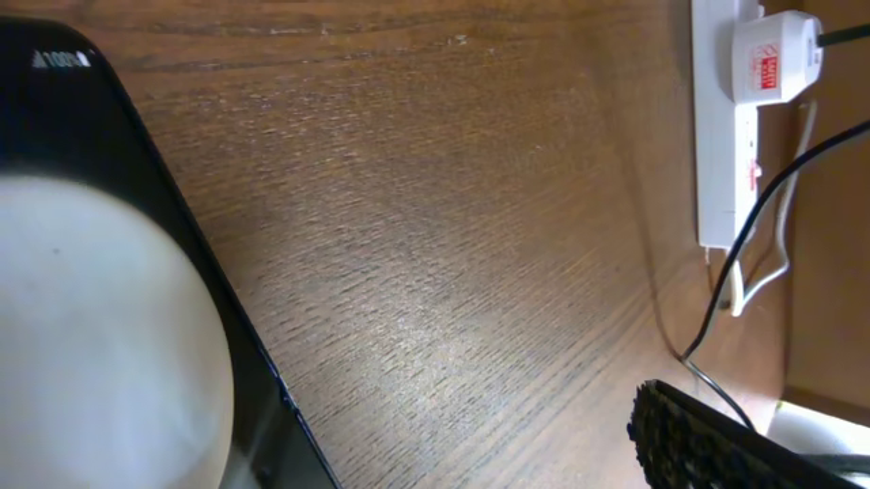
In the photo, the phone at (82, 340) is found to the left of the gripper.
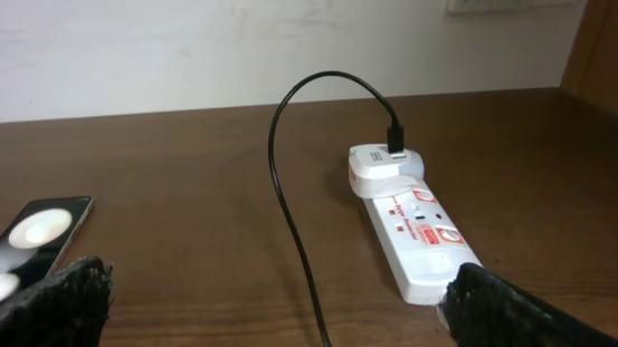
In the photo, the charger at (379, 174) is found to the right of the gripper.
